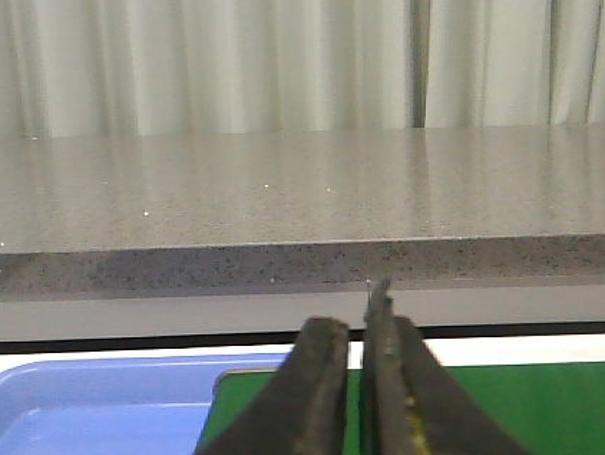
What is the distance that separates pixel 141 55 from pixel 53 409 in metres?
0.733

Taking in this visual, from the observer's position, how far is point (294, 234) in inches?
25.43

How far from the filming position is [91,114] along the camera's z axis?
1208mm

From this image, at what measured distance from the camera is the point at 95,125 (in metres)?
1.216

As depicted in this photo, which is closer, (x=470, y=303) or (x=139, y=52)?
(x=470, y=303)

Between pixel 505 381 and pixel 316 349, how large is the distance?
351 millimetres

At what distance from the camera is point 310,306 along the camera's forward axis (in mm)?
646

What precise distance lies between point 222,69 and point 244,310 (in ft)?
2.008

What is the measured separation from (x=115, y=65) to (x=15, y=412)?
0.754 meters

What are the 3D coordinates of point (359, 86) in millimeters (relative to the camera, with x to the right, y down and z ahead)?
(95, -237, 1175)

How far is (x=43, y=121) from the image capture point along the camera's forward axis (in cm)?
121.0

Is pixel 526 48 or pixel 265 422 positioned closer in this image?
pixel 265 422

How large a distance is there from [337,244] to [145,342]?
202mm

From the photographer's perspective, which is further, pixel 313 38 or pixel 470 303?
pixel 313 38

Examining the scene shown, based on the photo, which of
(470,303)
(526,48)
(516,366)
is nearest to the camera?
(516,366)

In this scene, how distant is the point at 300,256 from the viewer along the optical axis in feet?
2.045

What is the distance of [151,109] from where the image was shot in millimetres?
1201

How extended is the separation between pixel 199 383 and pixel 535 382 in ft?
0.841

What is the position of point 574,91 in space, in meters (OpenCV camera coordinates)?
(0.453, -0.227, 1.137)

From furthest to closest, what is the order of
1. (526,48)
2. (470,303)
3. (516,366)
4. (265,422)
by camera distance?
1. (526,48)
2. (470,303)
3. (516,366)
4. (265,422)

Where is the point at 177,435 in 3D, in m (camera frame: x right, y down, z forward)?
(-0.087, 0.146, 0.513)

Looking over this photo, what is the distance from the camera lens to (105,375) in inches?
22.01

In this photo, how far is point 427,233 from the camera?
0.629 meters
